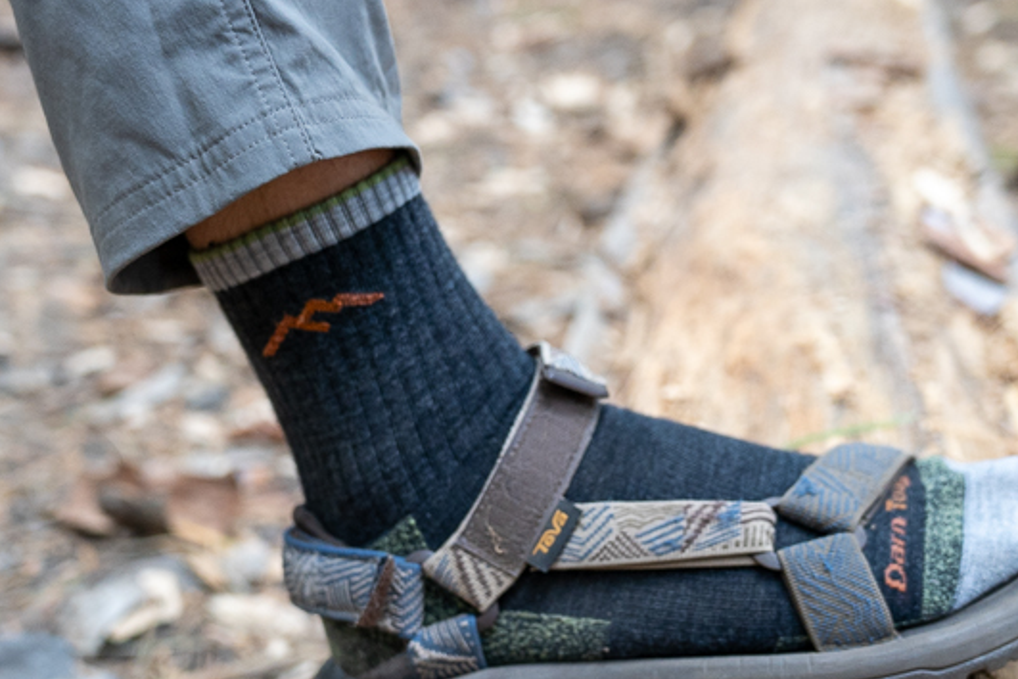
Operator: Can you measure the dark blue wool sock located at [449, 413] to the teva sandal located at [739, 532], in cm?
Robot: 10.5 centimetres
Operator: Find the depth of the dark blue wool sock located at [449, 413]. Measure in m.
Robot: 0.552 metres
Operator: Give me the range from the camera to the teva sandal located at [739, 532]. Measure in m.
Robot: 0.542 metres
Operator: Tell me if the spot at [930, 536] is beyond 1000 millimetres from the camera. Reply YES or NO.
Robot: NO
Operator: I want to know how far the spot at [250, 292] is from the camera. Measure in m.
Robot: 0.519 metres
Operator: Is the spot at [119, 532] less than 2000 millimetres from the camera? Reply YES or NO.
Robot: YES
